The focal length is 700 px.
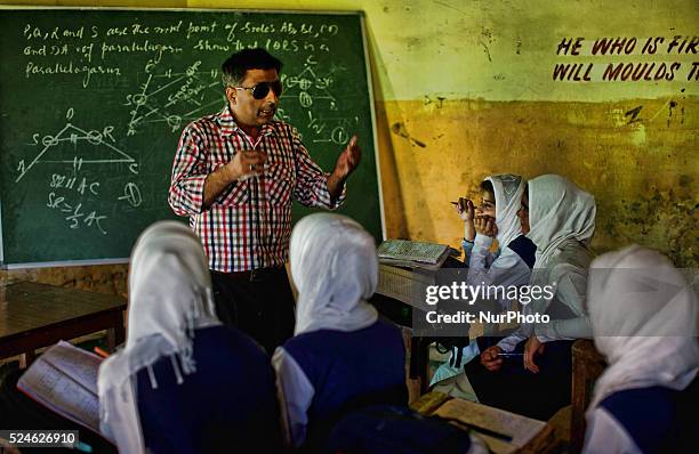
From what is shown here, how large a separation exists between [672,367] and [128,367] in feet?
4.18

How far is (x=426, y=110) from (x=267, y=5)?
116 centimetres

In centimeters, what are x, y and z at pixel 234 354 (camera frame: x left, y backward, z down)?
(27, -166, 30)

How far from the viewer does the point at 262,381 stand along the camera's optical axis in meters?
1.69

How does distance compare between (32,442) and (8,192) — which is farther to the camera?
(8,192)

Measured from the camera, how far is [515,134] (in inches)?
171

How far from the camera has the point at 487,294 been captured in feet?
10.5

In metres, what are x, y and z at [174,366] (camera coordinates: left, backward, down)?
(0.40, -1.59, 0.32)

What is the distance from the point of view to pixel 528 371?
275 cm

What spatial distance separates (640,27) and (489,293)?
2088 millimetres

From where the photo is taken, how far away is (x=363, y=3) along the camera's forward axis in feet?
14.1

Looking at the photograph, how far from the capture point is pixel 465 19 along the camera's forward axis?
4.30 meters

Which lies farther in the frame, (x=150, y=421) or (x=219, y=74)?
(x=219, y=74)

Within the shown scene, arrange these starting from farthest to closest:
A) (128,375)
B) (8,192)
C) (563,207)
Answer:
(8,192), (563,207), (128,375)

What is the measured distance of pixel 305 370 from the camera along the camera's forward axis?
1762 millimetres

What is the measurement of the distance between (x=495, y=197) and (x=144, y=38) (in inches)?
85.1

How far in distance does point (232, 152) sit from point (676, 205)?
2780 mm

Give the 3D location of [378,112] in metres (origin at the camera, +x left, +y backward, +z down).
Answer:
(-0.18, -4.42, -0.72)

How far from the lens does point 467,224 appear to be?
3.53 m

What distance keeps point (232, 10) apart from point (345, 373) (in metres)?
2.90

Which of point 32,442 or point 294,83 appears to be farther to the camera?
point 294,83

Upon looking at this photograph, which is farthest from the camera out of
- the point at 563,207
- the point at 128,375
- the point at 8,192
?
the point at 8,192

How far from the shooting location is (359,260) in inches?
75.2
